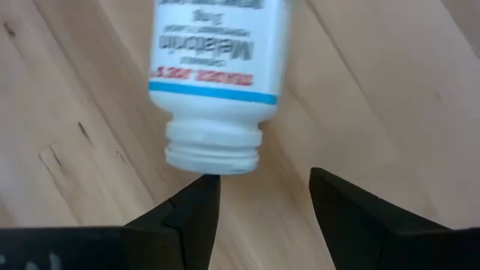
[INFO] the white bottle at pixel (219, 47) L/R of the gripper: left
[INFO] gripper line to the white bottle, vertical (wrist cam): 2.2 in up
